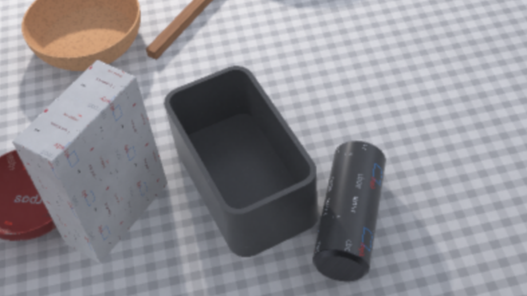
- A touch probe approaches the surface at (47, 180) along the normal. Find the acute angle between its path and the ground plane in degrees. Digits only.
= 0
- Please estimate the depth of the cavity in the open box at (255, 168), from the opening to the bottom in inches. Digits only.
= 2.8
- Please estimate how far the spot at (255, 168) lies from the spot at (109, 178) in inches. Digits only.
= 6.5
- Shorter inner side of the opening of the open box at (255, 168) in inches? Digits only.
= 3.4
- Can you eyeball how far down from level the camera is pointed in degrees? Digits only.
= 52
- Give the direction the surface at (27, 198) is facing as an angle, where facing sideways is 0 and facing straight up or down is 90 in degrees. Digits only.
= 90
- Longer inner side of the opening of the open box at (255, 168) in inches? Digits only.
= 6.4
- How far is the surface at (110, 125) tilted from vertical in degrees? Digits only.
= 0
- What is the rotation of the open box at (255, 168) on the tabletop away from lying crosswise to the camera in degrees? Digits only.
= 64
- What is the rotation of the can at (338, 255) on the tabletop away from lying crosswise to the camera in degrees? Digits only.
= 77
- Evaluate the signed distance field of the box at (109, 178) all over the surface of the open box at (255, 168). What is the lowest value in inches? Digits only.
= 0.9
